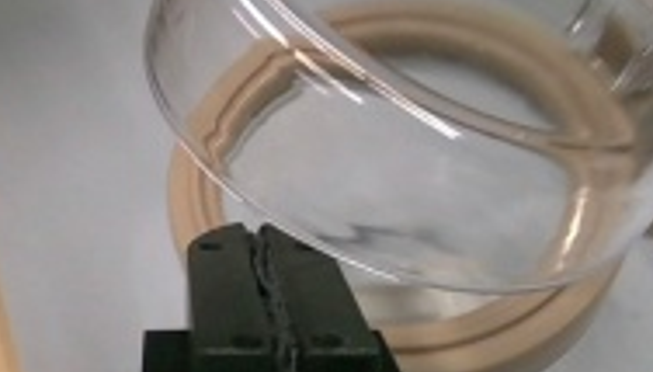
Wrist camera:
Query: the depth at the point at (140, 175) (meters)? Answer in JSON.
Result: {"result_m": 0.248}
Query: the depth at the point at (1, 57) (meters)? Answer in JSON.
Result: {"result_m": 0.280}
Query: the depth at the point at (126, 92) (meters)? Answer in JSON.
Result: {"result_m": 0.267}
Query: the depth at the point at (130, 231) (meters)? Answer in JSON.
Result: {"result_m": 0.237}
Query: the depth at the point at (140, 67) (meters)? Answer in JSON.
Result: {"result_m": 0.272}
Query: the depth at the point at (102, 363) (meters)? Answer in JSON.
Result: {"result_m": 0.213}
